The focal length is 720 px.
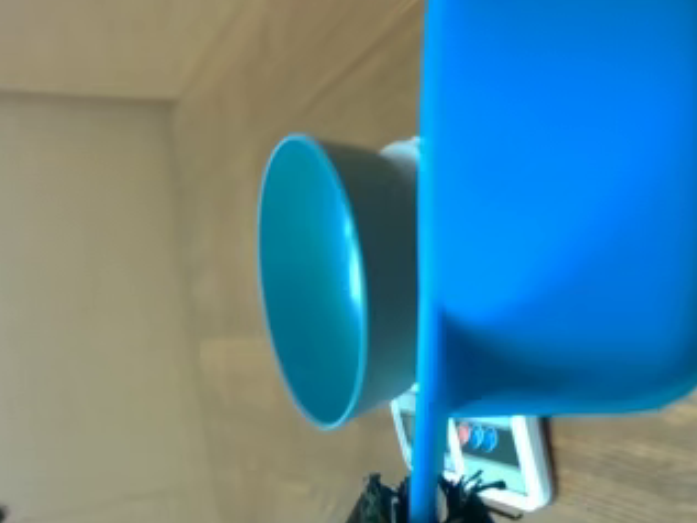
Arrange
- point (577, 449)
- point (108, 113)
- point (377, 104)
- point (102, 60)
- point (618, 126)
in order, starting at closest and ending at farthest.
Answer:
point (618, 126) < point (577, 449) < point (377, 104) < point (102, 60) < point (108, 113)

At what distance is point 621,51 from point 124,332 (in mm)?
1140

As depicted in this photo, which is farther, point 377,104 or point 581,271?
point 377,104

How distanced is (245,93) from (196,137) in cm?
24.9

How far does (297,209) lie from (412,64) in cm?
12.6

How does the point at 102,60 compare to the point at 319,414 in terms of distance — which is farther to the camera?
the point at 102,60

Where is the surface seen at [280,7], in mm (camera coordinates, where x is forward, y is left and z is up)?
(711, 63, 248)

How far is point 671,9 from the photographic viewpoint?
0.087 meters

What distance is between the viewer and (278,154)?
436 millimetres

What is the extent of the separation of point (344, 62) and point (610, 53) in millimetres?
520

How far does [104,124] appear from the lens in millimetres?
1148

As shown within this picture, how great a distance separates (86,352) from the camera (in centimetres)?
112.8

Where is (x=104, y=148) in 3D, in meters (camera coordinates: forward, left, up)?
(1.147, 0.366, 0.173)

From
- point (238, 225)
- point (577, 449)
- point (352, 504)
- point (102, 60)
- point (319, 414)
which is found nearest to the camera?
point (577, 449)

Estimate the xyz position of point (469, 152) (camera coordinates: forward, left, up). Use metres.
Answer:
(0.087, -0.015, 0.013)

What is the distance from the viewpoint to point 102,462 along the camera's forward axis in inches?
44.54

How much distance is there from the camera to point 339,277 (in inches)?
19.40

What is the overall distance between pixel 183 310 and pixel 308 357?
76.2 cm

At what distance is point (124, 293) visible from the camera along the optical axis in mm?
1156

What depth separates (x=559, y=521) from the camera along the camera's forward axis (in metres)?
0.381

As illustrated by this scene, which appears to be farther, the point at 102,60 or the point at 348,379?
the point at 102,60

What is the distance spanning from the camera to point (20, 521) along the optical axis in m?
1.081

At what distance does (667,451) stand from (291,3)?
1.772 feet
